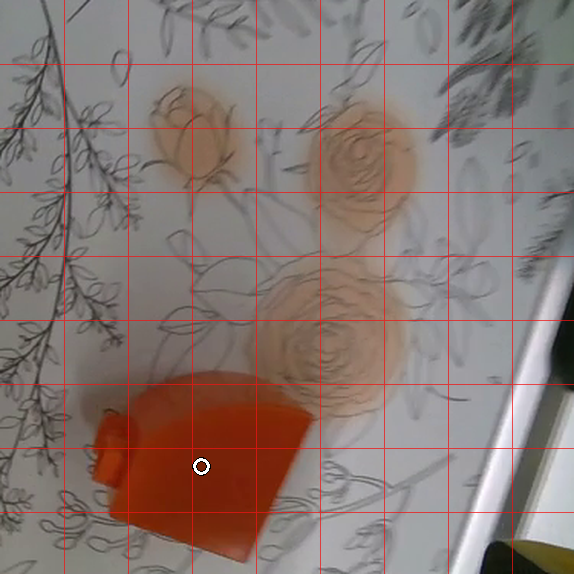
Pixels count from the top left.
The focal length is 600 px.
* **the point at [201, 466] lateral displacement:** Left: 0.4 cm.
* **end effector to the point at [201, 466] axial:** 1.9 cm.
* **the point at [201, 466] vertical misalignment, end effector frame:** Up: 0.6 cm.
